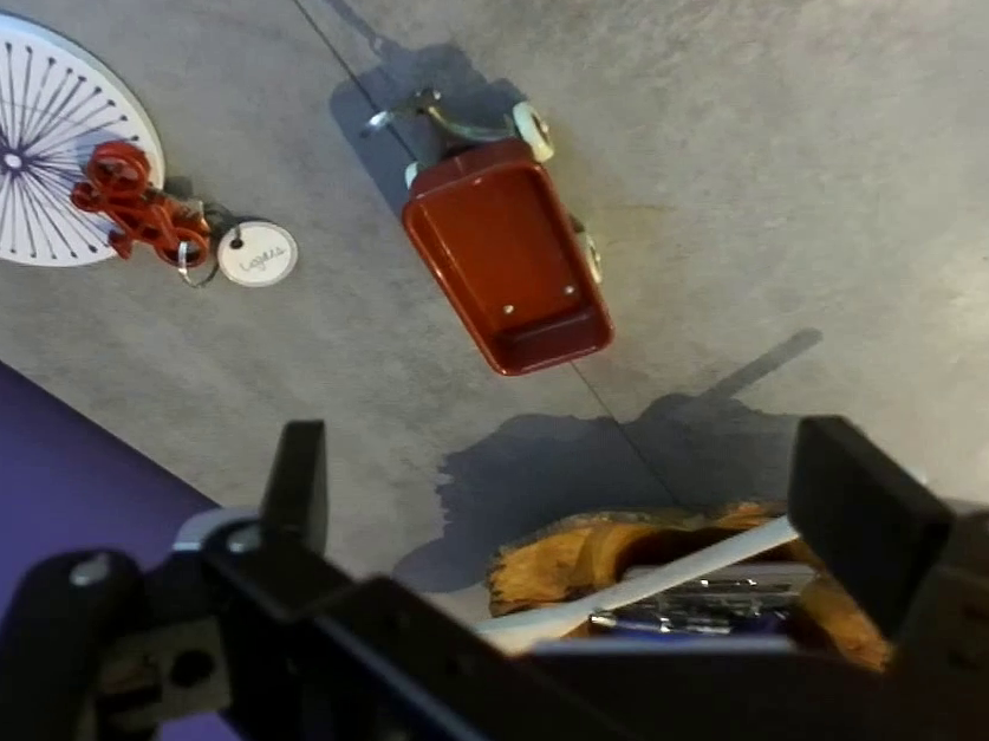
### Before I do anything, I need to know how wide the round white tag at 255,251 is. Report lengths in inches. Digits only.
1.2

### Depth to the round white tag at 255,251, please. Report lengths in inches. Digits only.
13.6

